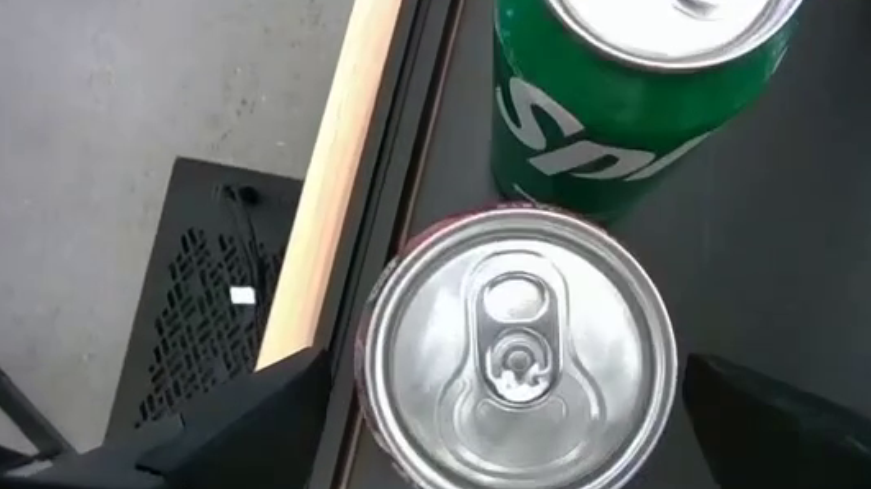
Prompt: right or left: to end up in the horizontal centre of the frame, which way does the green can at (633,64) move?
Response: left

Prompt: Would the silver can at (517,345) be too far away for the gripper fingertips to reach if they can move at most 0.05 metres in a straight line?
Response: no

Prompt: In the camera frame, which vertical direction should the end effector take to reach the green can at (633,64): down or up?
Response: up

